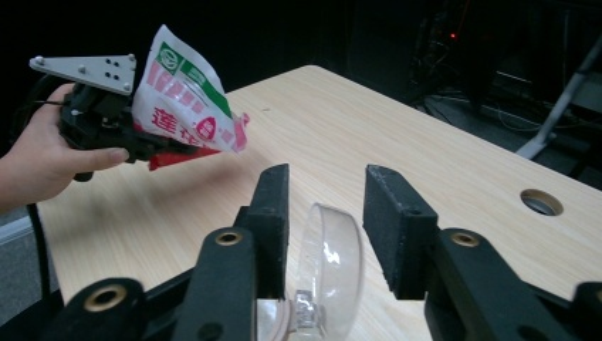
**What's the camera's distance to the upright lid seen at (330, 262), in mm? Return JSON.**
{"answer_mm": 141}

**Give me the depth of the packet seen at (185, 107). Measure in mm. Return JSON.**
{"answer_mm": 313}

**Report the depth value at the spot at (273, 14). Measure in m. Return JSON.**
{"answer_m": 1.339}

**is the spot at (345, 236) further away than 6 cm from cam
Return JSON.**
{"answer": true}

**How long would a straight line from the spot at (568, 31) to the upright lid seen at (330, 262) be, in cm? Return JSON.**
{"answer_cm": 184.8}

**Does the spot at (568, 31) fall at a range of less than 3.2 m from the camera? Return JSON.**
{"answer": true}

